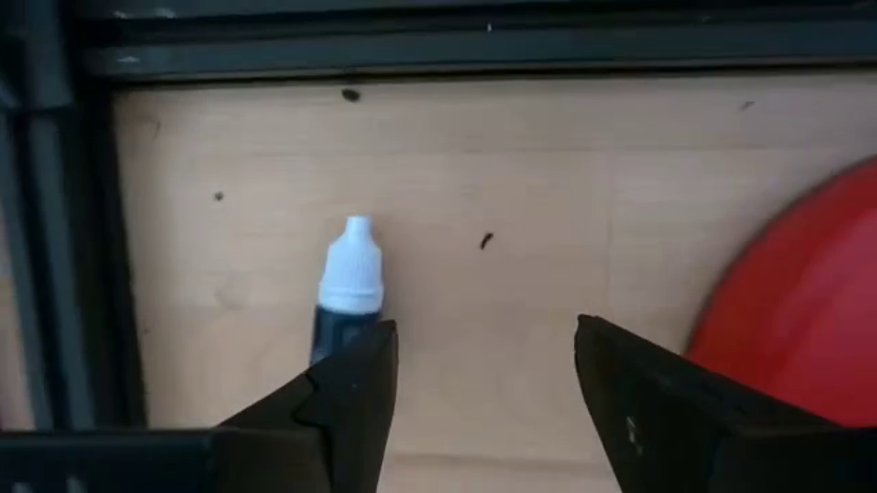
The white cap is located 4cm from the end effector's fingertips.
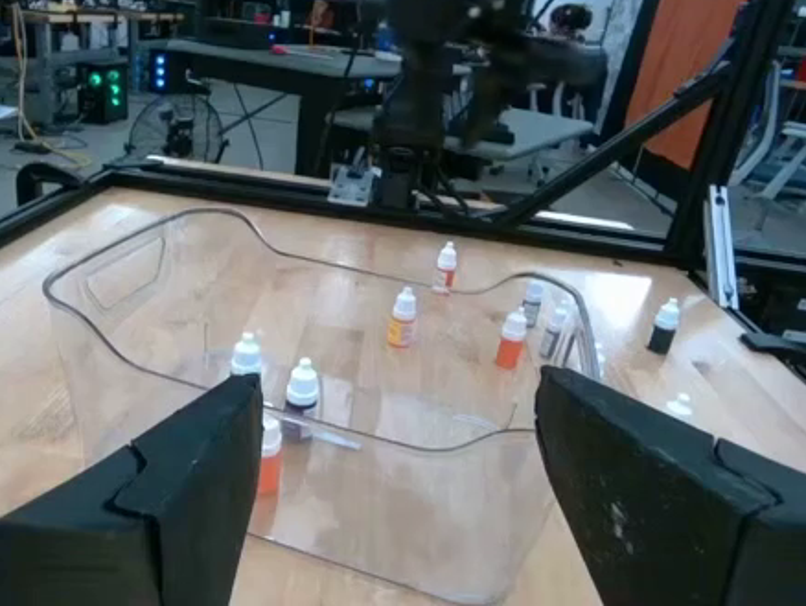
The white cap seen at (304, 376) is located 25cm from the end effector's fingertips.
